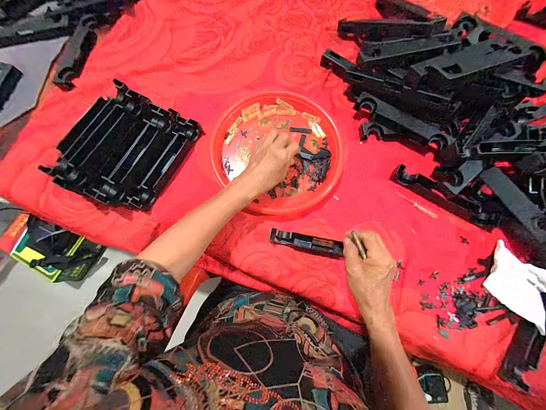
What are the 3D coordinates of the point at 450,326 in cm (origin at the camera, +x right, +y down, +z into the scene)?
(30.9, 21.1, 40.7)

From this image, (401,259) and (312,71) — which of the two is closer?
(401,259)

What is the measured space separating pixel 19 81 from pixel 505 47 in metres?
1.01

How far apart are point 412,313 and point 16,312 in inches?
62.73

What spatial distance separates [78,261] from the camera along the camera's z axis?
2.917ft

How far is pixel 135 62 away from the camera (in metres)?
0.53

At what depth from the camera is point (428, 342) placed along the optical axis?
1.322 feet

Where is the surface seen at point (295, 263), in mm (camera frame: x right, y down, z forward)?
(41, 107, 431)

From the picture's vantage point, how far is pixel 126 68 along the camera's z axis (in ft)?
1.70

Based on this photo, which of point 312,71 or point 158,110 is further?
point 312,71

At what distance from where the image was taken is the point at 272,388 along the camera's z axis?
0.22 meters

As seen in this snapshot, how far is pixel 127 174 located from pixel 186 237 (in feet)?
0.60

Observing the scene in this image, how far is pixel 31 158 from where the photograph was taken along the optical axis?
46.8 centimetres

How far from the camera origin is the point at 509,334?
1.298ft

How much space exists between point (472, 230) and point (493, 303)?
130 mm

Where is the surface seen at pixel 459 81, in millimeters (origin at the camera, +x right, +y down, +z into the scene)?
(327, -216, 411)

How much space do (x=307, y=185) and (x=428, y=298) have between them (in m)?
0.30

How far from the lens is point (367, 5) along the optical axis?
22.80 inches

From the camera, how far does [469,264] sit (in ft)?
1.42

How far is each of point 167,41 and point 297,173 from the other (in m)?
0.45
